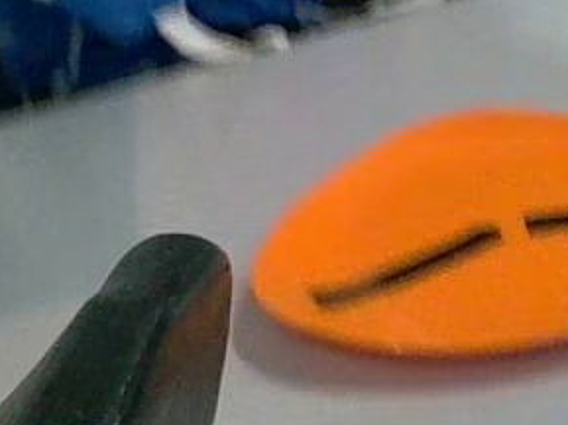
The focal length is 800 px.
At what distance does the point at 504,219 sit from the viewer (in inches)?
13.86

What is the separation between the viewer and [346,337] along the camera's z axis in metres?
0.293

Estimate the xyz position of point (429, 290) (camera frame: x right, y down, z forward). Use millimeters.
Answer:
(59, 31, 317)

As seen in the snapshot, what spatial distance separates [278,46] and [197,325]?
0.771 m

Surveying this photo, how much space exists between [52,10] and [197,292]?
85.6 cm

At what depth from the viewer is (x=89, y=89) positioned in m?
0.907

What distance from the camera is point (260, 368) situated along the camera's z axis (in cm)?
30.1

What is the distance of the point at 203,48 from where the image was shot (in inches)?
34.64

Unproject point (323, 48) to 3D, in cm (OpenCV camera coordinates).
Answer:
(4.1, -16.3, 79.1)

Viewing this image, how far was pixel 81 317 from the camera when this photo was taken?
0.081 metres

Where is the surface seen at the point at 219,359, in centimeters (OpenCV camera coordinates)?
(-0.8, 1.8, 10.2)

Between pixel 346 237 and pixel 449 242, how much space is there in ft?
0.166

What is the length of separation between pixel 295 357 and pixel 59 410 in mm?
238

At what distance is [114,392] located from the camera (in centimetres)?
6.8

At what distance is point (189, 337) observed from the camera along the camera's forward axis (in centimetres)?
8.4

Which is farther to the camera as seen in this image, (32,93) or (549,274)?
(32,93)

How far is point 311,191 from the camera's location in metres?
0.458

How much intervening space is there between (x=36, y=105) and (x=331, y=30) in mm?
339
